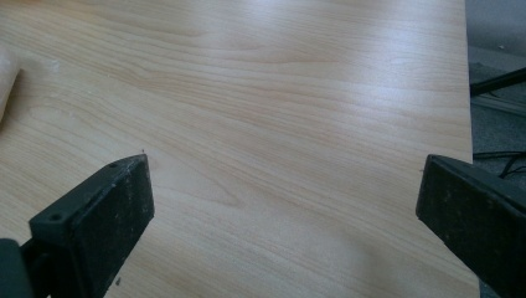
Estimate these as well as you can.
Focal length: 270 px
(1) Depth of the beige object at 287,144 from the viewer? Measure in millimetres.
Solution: 152
